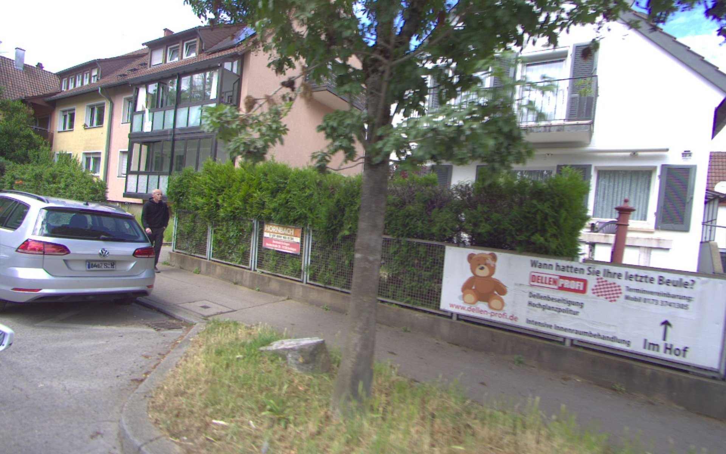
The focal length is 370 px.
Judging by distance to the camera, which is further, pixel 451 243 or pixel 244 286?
pixel 244 286

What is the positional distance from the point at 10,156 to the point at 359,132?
2609cm

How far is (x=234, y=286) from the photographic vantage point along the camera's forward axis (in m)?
7.59

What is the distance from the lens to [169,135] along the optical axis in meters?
15.9

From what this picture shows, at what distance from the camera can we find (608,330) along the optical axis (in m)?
4.34

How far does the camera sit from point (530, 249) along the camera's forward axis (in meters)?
5.15

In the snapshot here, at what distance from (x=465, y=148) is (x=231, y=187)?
685 centimetres

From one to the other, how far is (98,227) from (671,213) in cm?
1103

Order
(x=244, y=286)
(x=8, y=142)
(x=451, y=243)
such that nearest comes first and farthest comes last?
1. (x=451, y=243)
2. (x=244, y=286)
3. (x=8, y=142)

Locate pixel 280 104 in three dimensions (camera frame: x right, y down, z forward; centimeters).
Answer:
(-51, -77, 225)

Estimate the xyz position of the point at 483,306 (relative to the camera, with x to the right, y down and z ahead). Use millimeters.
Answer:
(1625, 908, 5094)

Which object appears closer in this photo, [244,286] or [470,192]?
[470,192]

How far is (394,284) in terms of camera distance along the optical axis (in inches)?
253

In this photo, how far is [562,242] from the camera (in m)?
4.60

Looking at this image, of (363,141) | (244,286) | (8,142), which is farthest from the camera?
(8,142)

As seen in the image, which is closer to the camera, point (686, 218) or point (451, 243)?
point (451, 243)

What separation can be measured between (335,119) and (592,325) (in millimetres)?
3910

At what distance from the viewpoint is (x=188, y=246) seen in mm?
8793

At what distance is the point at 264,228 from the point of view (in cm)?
751

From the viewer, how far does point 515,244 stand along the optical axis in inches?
213

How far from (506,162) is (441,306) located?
345 cm

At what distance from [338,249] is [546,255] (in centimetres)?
344

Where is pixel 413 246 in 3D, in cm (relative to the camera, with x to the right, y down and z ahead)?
(73, 13, 566)
